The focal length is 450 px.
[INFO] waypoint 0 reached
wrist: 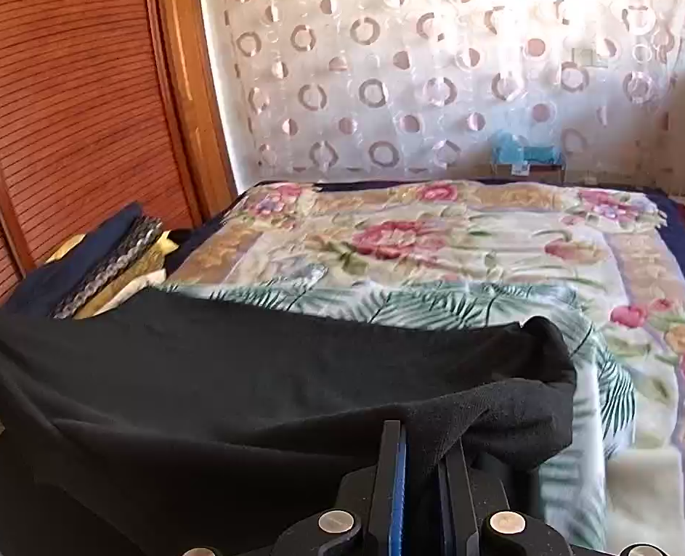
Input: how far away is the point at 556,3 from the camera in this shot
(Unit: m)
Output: Estimated at 1.63 m.
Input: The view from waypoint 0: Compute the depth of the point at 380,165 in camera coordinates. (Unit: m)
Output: Somewhere near 2.28 m.
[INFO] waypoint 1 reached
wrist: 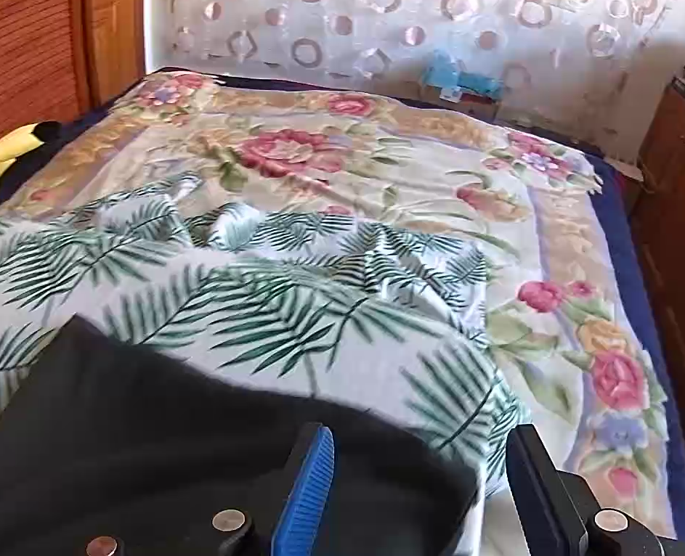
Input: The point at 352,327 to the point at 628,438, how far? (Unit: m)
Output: They're about 0.45 m apart.
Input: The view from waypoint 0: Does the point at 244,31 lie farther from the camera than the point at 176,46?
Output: Yes
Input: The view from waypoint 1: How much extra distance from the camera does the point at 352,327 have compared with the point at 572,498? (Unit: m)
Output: That's about 0.15 m.
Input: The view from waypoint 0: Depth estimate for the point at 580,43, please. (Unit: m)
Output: It's 1.67 m away.
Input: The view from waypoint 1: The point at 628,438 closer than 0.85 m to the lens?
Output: Yes
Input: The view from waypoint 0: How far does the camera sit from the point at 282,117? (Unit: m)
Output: Roughly 2.36 m from the viewpoint.
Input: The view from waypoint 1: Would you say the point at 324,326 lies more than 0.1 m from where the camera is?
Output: Yes
